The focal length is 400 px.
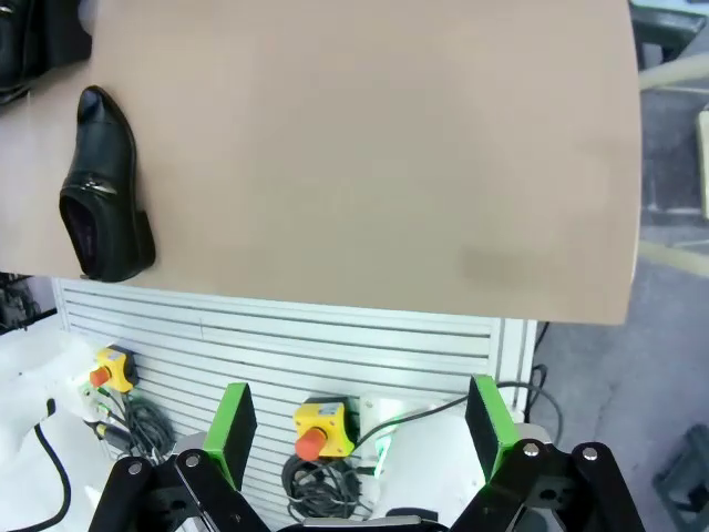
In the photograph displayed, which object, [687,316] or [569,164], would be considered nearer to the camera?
[569,164]

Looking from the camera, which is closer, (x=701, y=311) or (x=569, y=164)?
(x=569, y=164)

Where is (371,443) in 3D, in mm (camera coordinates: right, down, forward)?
(27, 266, 592)

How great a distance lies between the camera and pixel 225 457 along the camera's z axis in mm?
97

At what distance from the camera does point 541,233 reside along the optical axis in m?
0.335

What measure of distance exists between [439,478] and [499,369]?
16.9 centimetres

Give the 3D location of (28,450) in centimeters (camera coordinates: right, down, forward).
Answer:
(-94.7, 51.4, 80.3)

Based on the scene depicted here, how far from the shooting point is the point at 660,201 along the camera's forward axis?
3.159 ft

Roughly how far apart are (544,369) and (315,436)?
3.013 feet

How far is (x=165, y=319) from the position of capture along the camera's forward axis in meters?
0.697

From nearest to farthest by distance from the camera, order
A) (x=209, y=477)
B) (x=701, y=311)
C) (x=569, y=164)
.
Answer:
(x=209, y=477) < (x=569, y=164) < (x=701, y=311)

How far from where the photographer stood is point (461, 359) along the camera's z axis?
0.530 metres

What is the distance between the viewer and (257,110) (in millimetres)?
388

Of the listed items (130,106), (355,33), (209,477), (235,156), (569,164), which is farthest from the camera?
(130,106)

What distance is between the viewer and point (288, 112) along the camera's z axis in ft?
1.243

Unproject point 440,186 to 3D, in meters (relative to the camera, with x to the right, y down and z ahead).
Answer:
(0.077, -0.078, 0.354)

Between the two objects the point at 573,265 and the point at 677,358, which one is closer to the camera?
the point at 573,265

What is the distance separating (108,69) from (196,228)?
0.282m

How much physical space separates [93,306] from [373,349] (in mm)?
649

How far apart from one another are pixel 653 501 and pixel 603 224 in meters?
1.712

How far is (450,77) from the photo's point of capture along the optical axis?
1.062ft

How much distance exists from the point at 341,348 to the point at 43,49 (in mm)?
638

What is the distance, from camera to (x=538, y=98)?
30.4 centimetres
